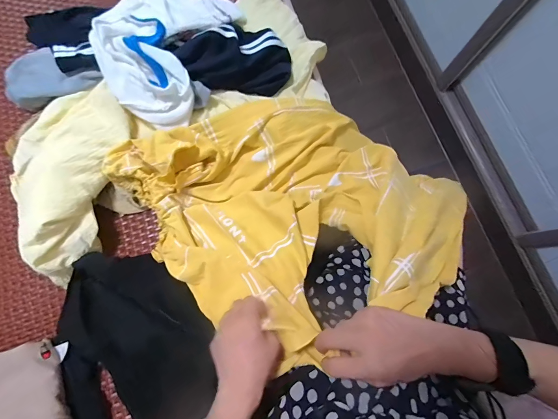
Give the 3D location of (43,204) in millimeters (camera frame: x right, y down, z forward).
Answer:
(-392, -8, 469)

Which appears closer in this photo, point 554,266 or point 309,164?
point 309,164

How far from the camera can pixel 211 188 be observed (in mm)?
553

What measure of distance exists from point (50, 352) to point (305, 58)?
710mm

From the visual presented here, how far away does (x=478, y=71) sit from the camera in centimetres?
94.0

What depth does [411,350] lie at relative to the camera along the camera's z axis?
0.286 metres

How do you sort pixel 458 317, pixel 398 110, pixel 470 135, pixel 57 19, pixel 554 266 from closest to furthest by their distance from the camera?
pixel 458 317 < pixel 57 19 < pixel 554 266 < pixel 470 135 < pixel 398 110

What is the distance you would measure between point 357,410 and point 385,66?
4.665 ft

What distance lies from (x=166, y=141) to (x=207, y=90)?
123 millimetres

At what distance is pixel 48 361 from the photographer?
0.460 metres

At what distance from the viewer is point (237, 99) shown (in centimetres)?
55.6

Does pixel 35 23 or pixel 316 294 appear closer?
pixel 316 294

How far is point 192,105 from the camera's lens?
0.526 metres

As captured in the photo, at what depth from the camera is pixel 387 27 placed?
49.15 inches

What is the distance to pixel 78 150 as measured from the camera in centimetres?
50.5

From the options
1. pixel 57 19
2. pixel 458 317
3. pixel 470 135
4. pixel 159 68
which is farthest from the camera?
pixel 470 135

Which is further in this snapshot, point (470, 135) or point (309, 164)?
point (470, 135)

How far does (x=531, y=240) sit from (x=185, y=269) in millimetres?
1032

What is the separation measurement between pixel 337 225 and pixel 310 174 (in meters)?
0.146

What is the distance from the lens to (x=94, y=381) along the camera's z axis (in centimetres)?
48.8

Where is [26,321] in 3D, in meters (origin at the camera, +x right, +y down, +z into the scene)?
(-0.467, 0.207, 0.521)

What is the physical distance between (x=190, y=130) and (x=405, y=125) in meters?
1.119

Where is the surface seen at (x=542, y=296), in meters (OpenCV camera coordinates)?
(0.861, 0.283, 0.921)
